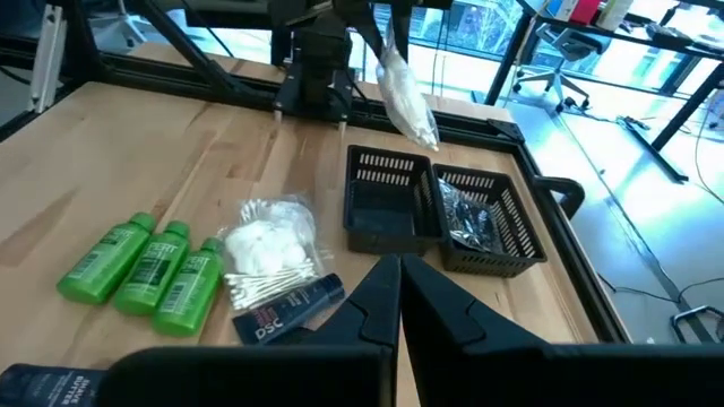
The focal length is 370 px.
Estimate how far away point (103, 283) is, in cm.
32.0
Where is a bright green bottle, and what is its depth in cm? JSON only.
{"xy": [179, 317], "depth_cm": 30.6}
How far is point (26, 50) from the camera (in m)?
0.585
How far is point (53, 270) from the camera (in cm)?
33.9
